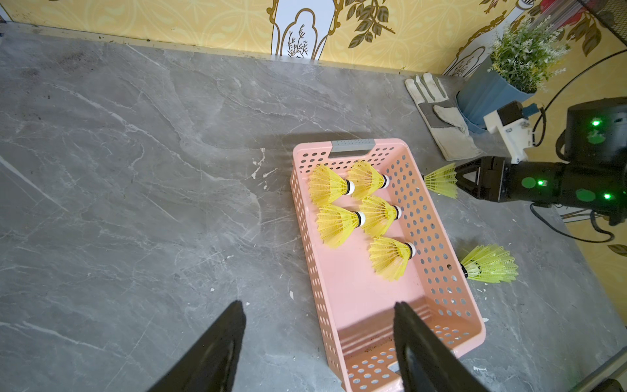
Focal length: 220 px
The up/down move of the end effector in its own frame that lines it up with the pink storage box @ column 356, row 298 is 20 centimeters down.
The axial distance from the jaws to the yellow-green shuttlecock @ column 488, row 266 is 22 centimeters.
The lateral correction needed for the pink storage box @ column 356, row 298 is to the right.
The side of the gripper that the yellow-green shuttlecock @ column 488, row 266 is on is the right.
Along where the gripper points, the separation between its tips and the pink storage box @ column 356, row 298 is 17 centimeters.
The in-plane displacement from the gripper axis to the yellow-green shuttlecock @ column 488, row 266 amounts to 30 centimeters right and 19 centimeters down.
